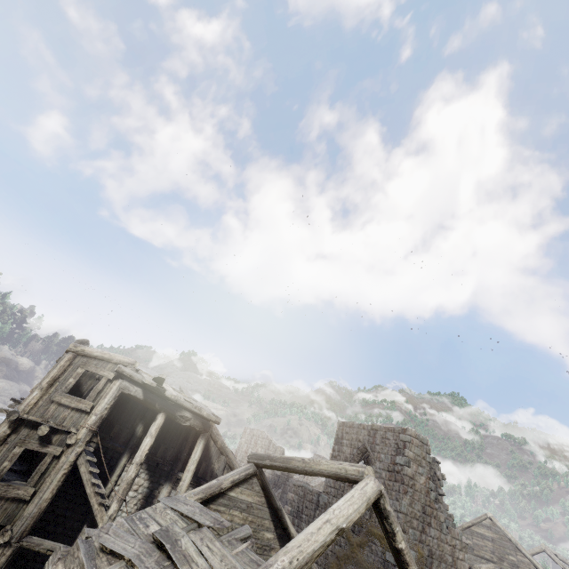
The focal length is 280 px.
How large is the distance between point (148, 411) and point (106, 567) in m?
9.04

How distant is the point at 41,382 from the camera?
10305 millimetres

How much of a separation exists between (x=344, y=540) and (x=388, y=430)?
6.28 meters

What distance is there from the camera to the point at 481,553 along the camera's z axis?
22.0 m

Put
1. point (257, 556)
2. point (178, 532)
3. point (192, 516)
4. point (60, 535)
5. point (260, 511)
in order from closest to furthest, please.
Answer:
point (257, 556) < point (178, 532) < point (192, 516) < point (260, 511) < point (60, 535)

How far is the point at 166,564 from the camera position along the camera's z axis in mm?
5258

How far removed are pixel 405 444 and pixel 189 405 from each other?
1219cm

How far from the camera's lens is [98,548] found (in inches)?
235

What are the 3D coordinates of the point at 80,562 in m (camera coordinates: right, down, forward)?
(-3.93, 5.35, 5.48)

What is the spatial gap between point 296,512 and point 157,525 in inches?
737

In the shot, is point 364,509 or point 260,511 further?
point 260,511

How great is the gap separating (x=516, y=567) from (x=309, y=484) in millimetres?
21039

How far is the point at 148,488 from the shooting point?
13.0 m

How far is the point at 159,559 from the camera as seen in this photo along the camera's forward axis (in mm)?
5383

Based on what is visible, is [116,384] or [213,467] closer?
[116,384]

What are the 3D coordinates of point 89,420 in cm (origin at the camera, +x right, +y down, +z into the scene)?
(-735, 511, 1072)

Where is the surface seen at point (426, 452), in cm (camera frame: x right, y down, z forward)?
(827, 977, 1659)

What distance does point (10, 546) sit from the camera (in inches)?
340

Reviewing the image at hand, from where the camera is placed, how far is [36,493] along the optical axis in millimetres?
9477

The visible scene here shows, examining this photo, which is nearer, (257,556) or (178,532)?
(257,556)

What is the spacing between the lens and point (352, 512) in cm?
582

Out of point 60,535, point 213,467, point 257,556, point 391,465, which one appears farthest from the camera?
point 391,465

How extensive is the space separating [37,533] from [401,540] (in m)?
12.9
